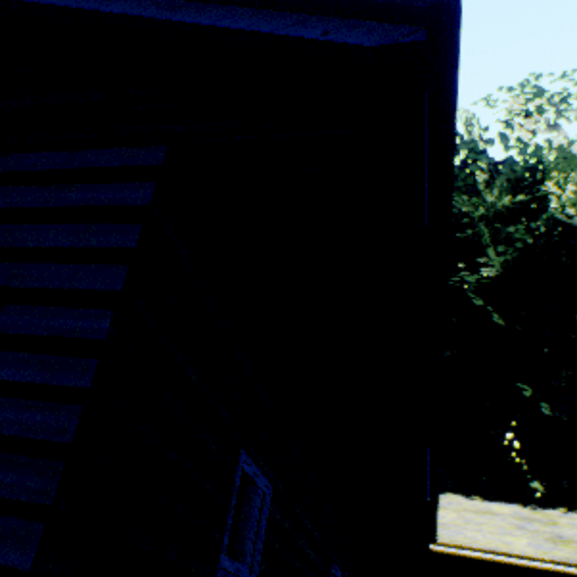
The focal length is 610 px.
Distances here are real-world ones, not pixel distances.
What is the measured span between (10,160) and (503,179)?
18.6 meters

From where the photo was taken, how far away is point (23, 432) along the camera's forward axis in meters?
2.33

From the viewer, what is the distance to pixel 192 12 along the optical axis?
2695 millimetres

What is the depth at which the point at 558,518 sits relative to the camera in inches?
563

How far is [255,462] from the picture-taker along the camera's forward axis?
15.5 ft

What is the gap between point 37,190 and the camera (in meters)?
3.08

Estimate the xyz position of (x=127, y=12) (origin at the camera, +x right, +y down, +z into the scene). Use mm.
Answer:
(-753, -1257, 2809)

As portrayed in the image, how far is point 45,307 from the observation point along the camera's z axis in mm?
2654

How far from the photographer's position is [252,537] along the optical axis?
195 inches

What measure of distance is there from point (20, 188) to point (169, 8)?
1.19m

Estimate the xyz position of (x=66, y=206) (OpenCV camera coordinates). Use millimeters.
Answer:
(-1122, -408, 2976)

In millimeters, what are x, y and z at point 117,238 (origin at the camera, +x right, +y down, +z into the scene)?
(-806, -228, 2793)

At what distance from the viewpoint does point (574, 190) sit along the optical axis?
1742 cm

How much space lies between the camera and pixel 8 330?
103 inches

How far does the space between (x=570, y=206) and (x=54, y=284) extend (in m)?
17.1
